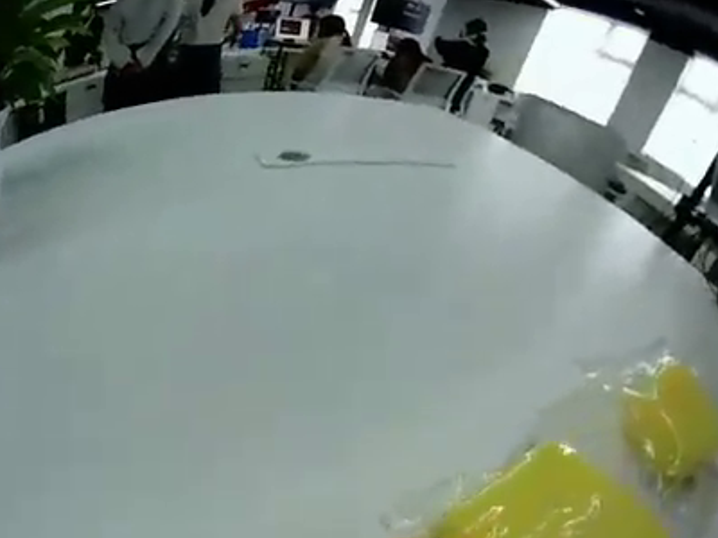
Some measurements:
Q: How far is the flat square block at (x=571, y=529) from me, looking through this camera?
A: Approx. 10.5 centimetres.
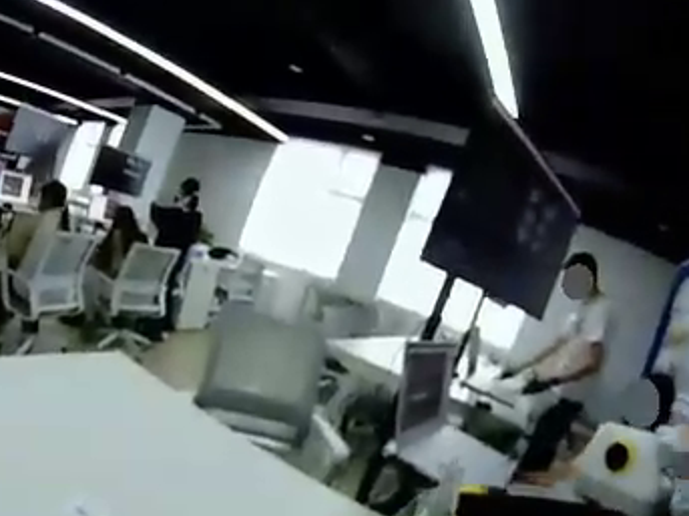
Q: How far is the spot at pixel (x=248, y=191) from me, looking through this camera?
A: Approx. 594.8 centimetres.
